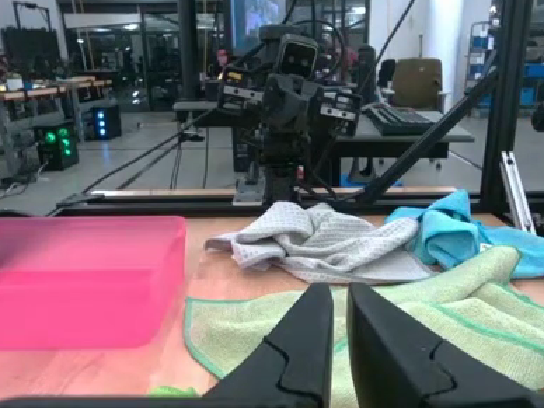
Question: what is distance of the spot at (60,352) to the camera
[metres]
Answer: 0.412 m

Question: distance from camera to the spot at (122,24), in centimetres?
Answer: 492.5 cm

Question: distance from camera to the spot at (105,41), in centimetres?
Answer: 496.0 cm

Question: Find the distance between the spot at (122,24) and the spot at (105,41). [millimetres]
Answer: 253 mm

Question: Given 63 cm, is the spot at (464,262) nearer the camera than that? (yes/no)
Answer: yes

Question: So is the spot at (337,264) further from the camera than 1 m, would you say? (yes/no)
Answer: no

